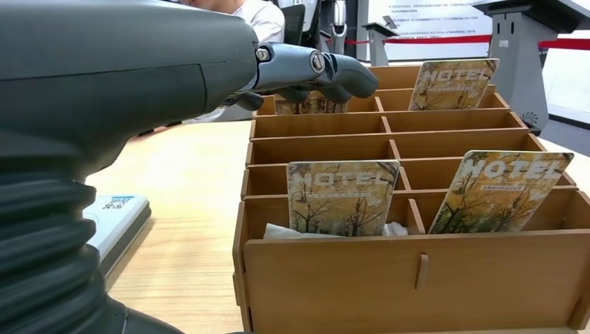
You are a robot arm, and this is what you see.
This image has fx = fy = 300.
From the look of it, the spot at pixel (357, 103) is 8.3 inches from the camera.
